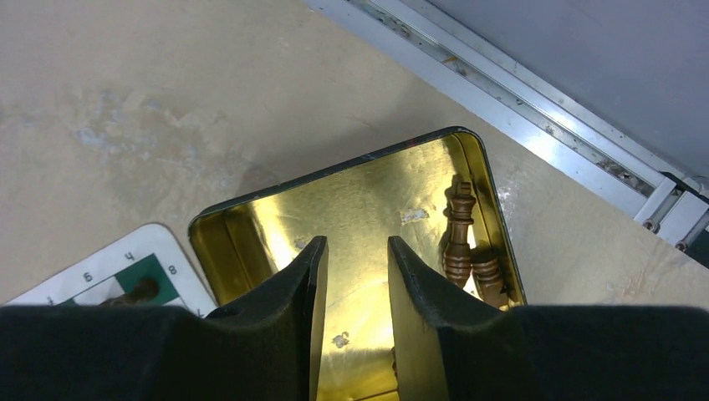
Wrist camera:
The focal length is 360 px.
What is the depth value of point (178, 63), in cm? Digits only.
24.0
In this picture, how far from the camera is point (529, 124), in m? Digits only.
0.255
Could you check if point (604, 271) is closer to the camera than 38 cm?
Yep.
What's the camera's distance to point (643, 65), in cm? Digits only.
20.0
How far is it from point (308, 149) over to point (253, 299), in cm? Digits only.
17.2
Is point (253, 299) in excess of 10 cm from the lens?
Nope.
